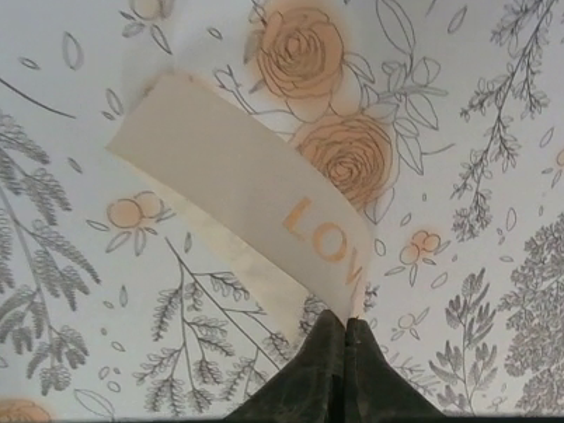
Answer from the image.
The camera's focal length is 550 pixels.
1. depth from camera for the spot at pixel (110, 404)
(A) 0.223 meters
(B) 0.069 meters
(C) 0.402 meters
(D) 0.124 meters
A
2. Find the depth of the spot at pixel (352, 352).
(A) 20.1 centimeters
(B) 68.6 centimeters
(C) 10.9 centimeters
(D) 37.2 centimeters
C
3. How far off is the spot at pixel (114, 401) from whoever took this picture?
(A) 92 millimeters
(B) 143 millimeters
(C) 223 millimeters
C
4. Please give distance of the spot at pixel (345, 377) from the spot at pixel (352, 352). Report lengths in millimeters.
14 millimeters.
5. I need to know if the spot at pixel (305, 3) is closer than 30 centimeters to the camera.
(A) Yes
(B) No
A
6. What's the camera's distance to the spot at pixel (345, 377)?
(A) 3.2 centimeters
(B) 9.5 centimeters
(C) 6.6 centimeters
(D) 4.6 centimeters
B
